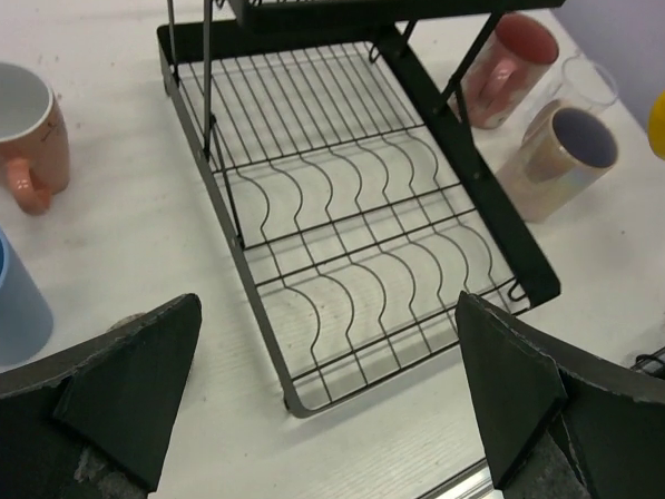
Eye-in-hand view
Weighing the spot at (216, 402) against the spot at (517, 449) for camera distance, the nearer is the spot at (517, 449).
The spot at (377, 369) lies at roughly 40.9 centimeters from the camera.
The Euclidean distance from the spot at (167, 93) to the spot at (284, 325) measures 29.7 centimeters.
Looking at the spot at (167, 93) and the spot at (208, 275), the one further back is the spot at (167, 93).
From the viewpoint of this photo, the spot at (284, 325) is 40.8 centimeters away.
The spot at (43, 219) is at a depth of 40.3 centimeters.
